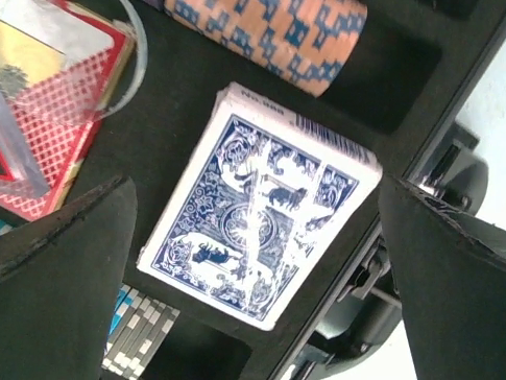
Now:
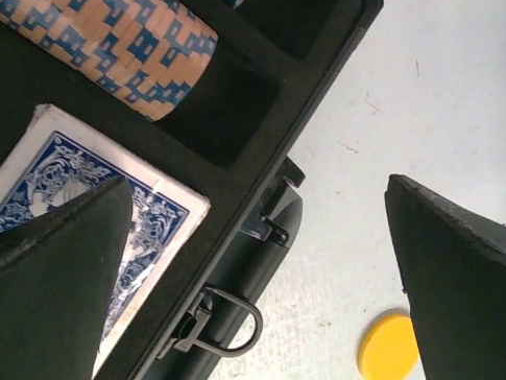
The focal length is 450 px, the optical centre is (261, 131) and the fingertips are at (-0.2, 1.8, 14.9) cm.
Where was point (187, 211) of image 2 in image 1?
[357, 180]
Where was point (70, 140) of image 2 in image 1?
[245, 121]
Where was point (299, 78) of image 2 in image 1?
[464, 39]
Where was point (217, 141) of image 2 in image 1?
[385, 108]
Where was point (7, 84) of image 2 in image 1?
[201, 76]
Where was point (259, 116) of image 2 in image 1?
[421, 82]
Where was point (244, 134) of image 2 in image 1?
[407, 101]
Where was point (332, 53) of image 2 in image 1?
[505, 5]
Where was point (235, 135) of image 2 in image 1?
[398, 102]
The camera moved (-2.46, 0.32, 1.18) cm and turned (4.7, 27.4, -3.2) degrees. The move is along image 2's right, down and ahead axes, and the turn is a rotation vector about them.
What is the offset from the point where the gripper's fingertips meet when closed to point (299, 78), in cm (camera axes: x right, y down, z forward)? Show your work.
Match in image 1: (464, 39)
Lens distortion: small
Without the rotation = (464, 39) rotated by (-4.7, -27.4, 3.2) degrees = (239, 88)
Shift in x = 239 - 299 = -60 px
Pixels from centre = 239 - 261 = -22 px
Depth = (focal length · move right - pixels from centre · move ahead) / shift = (450 · (-2.46) - (-22) · 1.18) / (-60) = (-1107 - (-25.96)) / (-60) = -1081.04 / (-60) = 18.0 cm
Right of the camera = (x - centre x) · depth / focal length = (299 - 261) · 18.0 / 450 = 1.5 cm
Down from the camera = (y - centre y) · depth / focal length = (78 - 131) · 18.0 / 450 = -2.1 cm
Offset = (right, down, depth) - fingertips = (1.5, -2.1, 18.0) - (-0.2, 1.8, 14.9) = (1.7, -3.9, 3.1) cm
Would the fingertips close on that exact spot? no
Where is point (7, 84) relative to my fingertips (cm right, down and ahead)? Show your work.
Match in image 1: (201, 76)
Lens distortion: small
Without the rotation = (201, 76) rotated by (-4.7, -27.4, 3.2) degrees = (-49, 96)
Shift in x = -49 - 7 = -56 px
Pixels from centre = -49 - 261 = -310 px
Depth = (focal length · move right - pixels from centre · move ahead) / shift = (450 · (-2.46) - (-310) · 1.18) / (-56) = (-1107 - (-365.8)) / (-56) = -741.2 / (-56) = 13.2 cm
Right of the camera = (x - centre x) · depth / focal length = (7 - 261) · 13.2 / 450 = -7.5 cm
Down from the camera = (y - centre y) · depth / focal length = (84 - 131) · 13.2 / 450 = -1.4 cm
Offset = (right, down, depth) - fingertips = (-7.5, -1.4, 13.2) - (-0.2, 1.8, 14.9) = (-7.3, -3.2, -1.7) cm
Would the fingertips close on that exact spot? no
